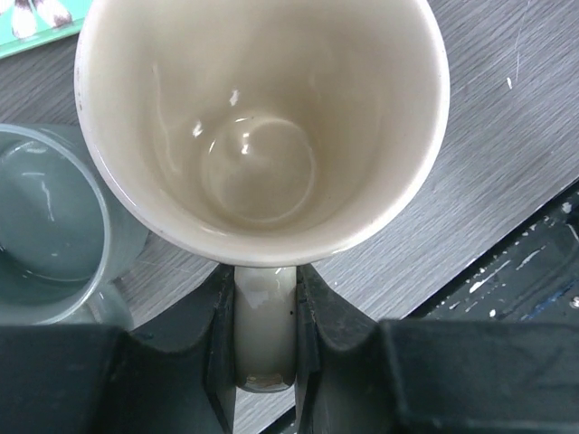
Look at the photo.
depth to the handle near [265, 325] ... 112 millimetres
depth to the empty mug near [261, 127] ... 170 millimetres
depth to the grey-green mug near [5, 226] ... 234 millimetres
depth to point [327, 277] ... 285 millimetres
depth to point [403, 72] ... 110 millimetres
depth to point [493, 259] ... 313 millimetres
